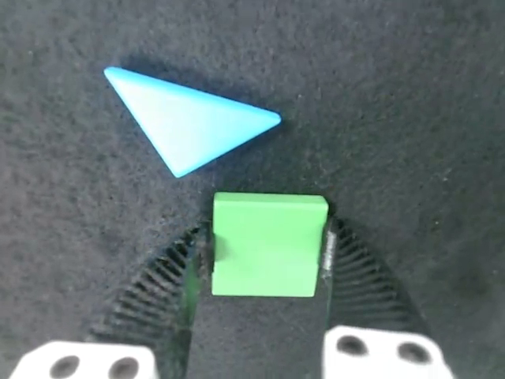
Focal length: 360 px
the green square seen at (268, 256) width (real) (centimeters): 3.3
sensor-to-light blue triangle seen at (190, 121) distance (centimeters): 9.7
the green square seen at (268, 256) camera distance (centimeters): 11.4
